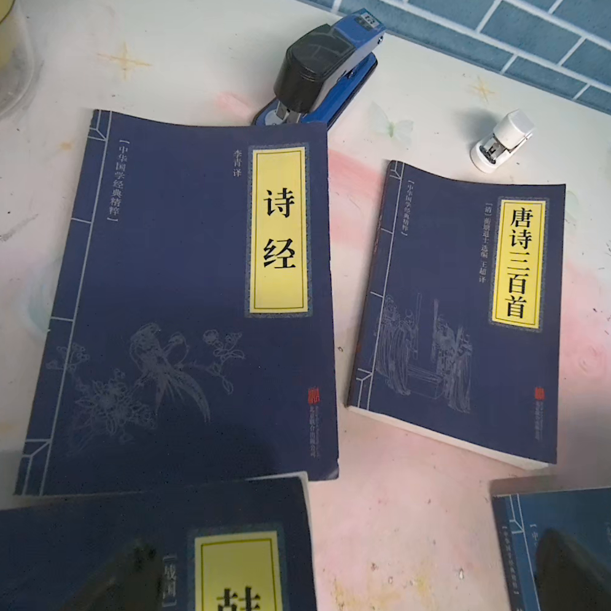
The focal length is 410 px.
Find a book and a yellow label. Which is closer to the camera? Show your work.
Book: pixel (186, 388), depth ~ 18.9 cm
Yellow label: pixel (236, 572), depth ~ 13.3 cm
Depths: 13.3 < 18.9
Answer: yellow label
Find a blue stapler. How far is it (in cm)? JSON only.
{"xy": [330, 61], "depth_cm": 24.2}
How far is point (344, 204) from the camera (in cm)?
28.4
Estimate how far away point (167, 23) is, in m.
0.280
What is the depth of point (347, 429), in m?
0.224
